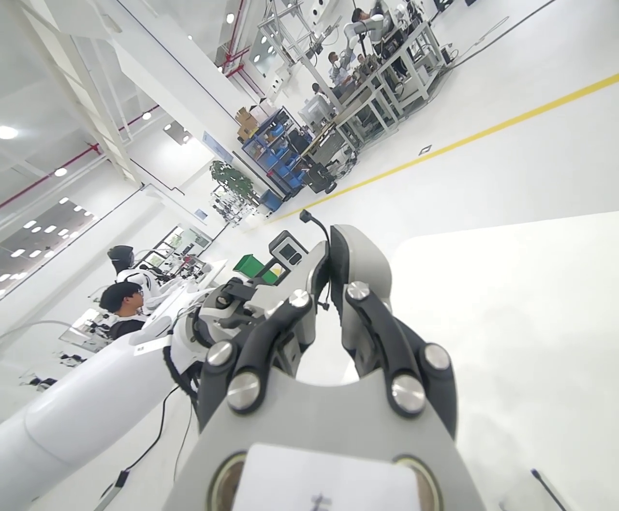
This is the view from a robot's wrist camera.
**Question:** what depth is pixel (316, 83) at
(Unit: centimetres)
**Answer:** It's about 399.4 cm away.

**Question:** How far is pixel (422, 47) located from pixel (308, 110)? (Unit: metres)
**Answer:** It's about 1.989 m.

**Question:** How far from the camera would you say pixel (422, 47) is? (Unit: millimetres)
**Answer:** Roughly 3296 mm.

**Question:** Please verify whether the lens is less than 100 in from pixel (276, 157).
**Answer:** No.

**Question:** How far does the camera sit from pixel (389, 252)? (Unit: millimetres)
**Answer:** I'd estimate 1657 mm.

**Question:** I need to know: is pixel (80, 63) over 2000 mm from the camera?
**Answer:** Yes.

